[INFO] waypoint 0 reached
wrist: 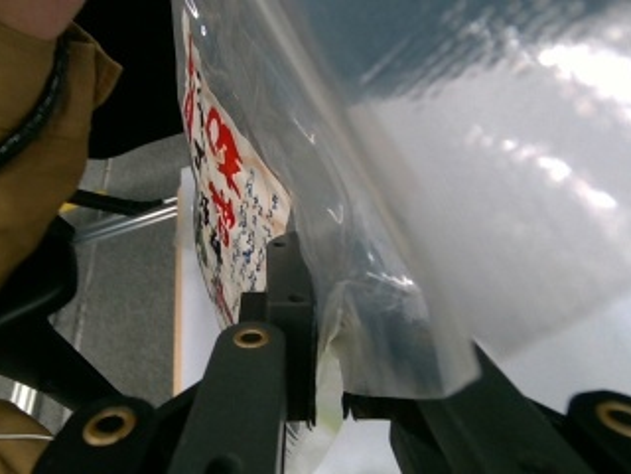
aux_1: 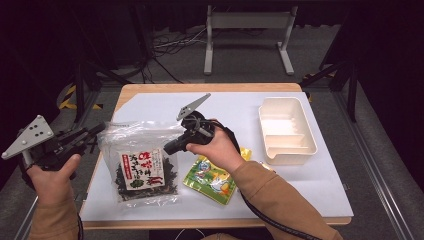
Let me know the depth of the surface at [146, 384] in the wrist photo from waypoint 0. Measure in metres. ~1.047 metres
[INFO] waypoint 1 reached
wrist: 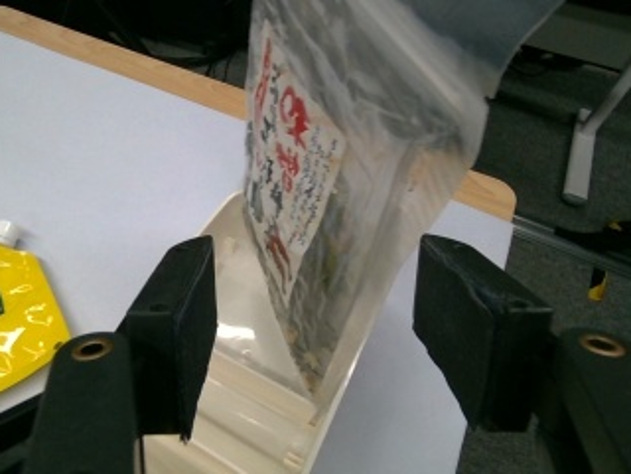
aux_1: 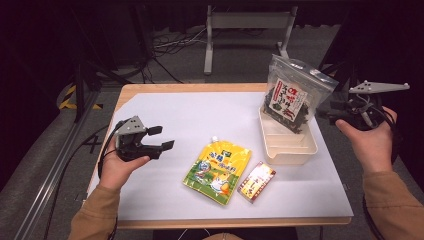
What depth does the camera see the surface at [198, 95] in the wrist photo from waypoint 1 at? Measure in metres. ~0.518 metres
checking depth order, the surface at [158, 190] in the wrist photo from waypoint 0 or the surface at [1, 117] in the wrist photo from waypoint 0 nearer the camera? the surface at [1, 117] in the wrist photo from waypoint 0
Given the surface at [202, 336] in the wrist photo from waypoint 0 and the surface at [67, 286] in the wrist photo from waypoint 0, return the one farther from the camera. the surface at [67, 286] in the wrist photo from waypoint 0
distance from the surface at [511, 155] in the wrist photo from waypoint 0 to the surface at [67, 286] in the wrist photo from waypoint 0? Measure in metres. ~0.362 metres
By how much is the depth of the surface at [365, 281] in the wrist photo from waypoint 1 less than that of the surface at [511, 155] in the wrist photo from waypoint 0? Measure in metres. 0.126 metres
